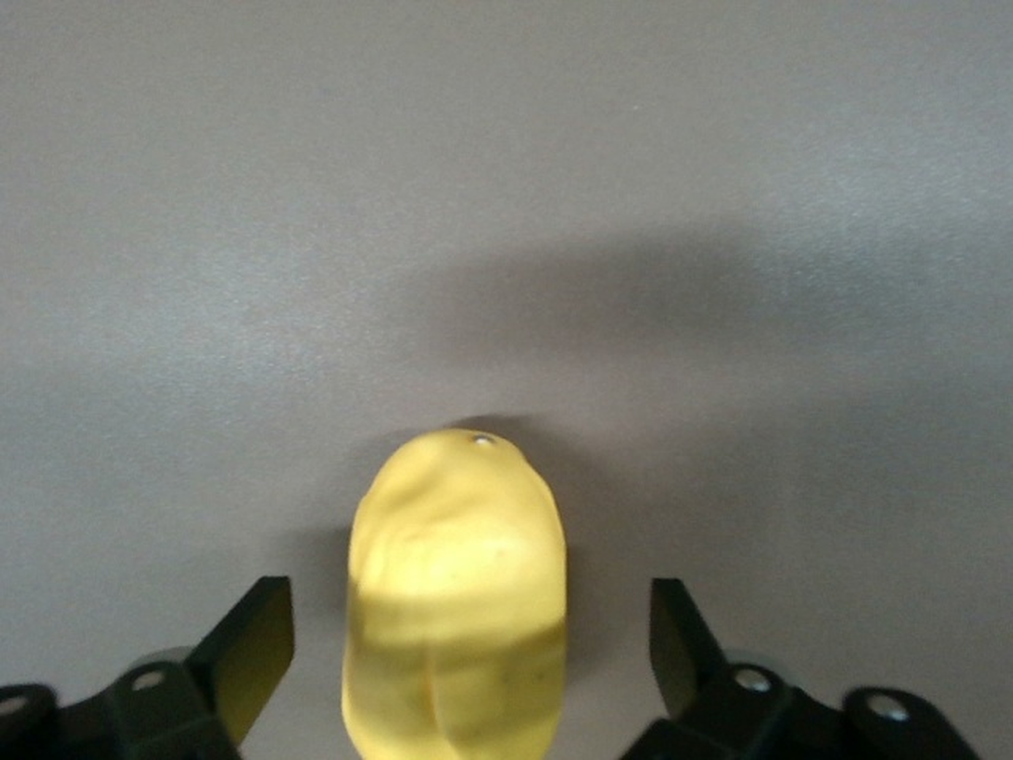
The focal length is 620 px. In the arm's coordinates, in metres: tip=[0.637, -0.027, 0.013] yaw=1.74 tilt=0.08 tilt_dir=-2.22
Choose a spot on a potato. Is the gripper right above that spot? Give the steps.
Potato: at (456, 588)
Where the gripper would land: (472, 618)
Offset right in the picture ≈ 0.000 m
Offset up in the picture ≈ 0.020 m
Picture right, in the arm's axes = (cos(yaw), sin(yaw)) = (cos(1.74), sin(1.74)) = (-0.168, 0.986)
Picture up, in the arm's axes = (-sin(yaw), cos(yaw)) = (-0.986, -0.168)
Move = offset right · picture right + offset up · picture up = 0.000 · (-0.168, 0.986) + 0.020 · (-0.986, -0.168) = (-0.020, -0.003) m
Goal = tip + move = (0.637, -0.027) + (-0.020, -0.003) = (0.617, -0.030) m
Length of the move = √((-0.020)² + (-0.003)²) = 0.02022 m
Lined up (within 0.02 m)? 0.02022 ≥ 0.02, so no
